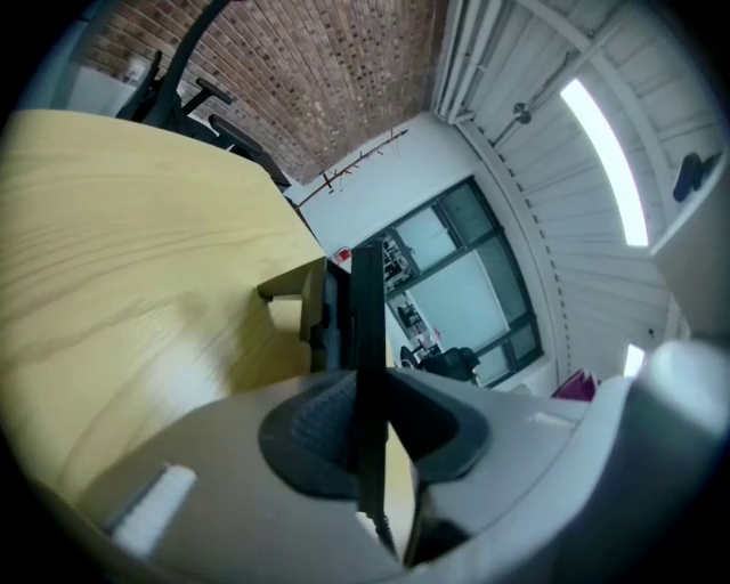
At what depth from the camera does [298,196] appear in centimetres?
218.9

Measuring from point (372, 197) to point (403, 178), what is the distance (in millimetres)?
481

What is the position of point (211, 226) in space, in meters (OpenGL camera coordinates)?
(-0.160, 0.063, -0.138)

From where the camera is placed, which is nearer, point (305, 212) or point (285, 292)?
point (285, 292)

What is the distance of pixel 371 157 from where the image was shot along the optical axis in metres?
1.990

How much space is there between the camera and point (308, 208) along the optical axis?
7.414 ft

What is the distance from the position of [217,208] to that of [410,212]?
2454mm

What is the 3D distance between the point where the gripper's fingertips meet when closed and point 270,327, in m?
0.110

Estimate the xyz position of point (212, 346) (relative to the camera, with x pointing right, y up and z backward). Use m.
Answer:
(-0.106, -0.041, -0.092)

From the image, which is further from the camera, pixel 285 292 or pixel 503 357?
pixel 503 357

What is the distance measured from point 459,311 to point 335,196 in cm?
245.8

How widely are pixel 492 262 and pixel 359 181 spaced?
224.4 centimetres

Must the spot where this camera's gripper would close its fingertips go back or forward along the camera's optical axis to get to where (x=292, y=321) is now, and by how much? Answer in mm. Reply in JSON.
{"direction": "forward", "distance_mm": 76}

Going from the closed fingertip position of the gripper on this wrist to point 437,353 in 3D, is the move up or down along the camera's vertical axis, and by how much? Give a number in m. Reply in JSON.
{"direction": "down", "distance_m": 0.979}

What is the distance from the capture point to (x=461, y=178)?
6.164ft

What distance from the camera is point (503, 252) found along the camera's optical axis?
2182mm

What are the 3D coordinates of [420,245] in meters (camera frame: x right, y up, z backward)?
(0.785, 0.594, -2.376)

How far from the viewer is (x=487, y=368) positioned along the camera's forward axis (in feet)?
8.141

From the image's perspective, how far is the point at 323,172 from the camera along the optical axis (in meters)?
1.540

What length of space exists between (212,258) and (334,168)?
2527 mm

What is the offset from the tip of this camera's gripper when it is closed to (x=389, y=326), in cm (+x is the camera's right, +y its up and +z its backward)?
(34.6, -54.0, -239.3)

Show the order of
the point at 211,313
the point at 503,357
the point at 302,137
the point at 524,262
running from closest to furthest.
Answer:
the point at 211,313, the point at 302,137, the point at 524,262, the point at 503,357

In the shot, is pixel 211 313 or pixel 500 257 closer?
pixel 211 313

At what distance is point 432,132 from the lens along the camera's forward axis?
1779mm

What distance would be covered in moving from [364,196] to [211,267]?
2332 mm

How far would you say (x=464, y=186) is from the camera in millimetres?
2117

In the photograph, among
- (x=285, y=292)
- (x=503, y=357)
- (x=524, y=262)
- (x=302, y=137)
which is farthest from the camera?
(x=503, y=357)
